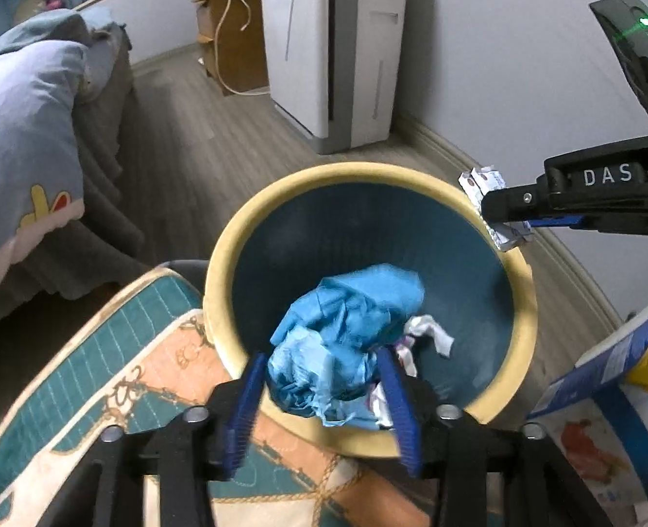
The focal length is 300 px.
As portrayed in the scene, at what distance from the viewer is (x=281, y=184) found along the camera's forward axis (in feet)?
0.888

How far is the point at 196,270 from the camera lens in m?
0.305

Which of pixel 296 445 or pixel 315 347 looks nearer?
pixel 315 347

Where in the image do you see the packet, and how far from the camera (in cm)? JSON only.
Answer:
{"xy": [483, 179], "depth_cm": 16.4}

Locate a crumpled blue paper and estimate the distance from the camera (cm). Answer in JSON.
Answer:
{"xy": [342, 330], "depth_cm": 11.3}

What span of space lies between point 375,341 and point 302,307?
0.106 ft

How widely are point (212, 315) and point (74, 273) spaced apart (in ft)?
1.110

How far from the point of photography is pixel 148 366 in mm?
194

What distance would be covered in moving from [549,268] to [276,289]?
60.1 cm

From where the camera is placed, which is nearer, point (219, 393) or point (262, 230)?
point (219, 393)

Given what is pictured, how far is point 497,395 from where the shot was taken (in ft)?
0.509

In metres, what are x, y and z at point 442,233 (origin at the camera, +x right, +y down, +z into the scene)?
(0.125, -0.033, 0.298)

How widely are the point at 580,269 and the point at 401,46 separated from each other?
2.364ft

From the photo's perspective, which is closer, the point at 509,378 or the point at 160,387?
the point at 509,378

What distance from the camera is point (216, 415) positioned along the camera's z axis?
7.3 centimetres

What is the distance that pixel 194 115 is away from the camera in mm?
980

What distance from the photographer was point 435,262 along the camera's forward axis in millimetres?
324

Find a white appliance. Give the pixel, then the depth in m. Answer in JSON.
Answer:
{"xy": [339, 48], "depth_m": 0.547}

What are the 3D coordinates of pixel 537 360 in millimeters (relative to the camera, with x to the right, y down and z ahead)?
(392, 170, 426)

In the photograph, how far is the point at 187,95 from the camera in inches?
45.65
